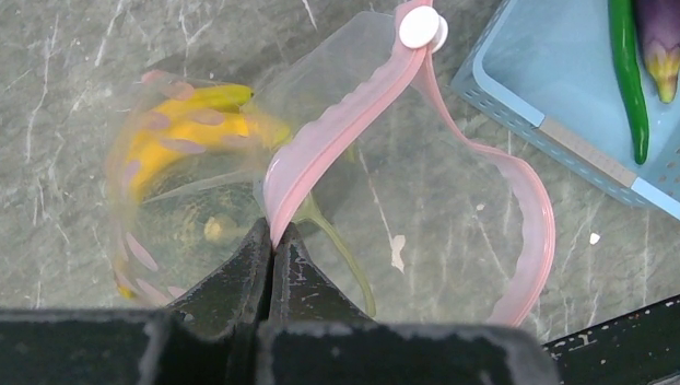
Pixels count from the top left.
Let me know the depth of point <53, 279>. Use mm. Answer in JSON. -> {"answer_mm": 393}
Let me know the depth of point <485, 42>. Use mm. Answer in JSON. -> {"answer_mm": 342}
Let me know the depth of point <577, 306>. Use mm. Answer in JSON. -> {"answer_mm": 441}
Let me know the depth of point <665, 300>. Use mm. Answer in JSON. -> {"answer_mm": 448}
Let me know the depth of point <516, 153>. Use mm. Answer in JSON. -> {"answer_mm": 433}
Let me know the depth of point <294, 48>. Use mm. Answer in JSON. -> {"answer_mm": 410}
